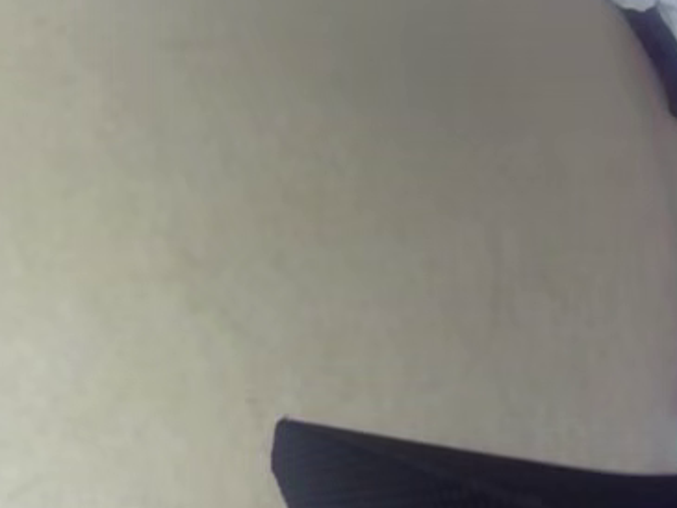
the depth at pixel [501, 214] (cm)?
41.2 cm
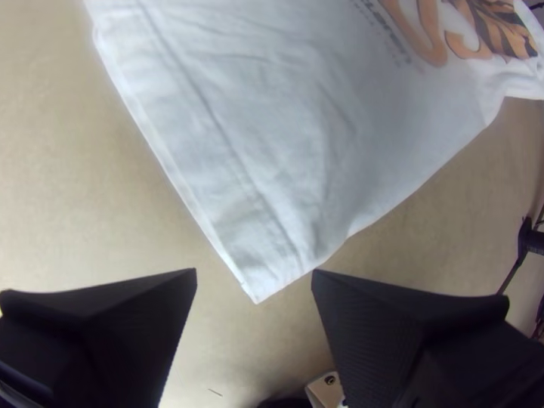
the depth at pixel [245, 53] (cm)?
12.6 cm
